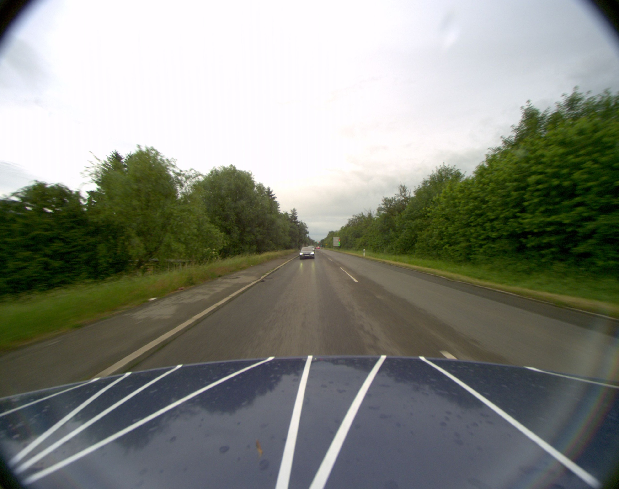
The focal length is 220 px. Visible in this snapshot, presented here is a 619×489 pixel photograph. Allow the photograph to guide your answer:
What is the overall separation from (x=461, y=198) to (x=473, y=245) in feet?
10.2

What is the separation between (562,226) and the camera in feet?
30.0

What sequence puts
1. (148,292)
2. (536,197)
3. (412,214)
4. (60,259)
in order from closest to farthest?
(148,292) < (60,259) < (536,197) < (412,214)

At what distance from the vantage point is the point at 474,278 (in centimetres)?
1065

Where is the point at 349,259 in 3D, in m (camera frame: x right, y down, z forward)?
(4.33, 1.42, 24.08)

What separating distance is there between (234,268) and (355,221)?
54.2 m

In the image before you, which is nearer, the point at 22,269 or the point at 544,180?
the point at 22,269

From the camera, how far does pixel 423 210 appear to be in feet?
78.6

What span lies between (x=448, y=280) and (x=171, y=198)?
1367 cm

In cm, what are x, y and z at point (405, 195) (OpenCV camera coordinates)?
(1304, -712, 3005)

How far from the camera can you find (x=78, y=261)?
956cm

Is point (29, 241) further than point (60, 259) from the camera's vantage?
No

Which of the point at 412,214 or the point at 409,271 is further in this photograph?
the point at 412,214

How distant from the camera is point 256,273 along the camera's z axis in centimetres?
1306

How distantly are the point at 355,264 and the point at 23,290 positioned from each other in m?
17.6

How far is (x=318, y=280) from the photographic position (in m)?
10.2

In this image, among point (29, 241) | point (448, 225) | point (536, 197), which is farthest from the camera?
point (448, 225)

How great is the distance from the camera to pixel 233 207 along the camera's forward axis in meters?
25.3

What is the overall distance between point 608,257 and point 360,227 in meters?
48.2

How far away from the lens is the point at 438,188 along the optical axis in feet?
80.6

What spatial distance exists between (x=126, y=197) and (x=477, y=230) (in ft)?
61.8

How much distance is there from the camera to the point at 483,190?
12621 mm

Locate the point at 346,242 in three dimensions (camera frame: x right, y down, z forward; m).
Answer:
(11.65, -1.33, 71.28)
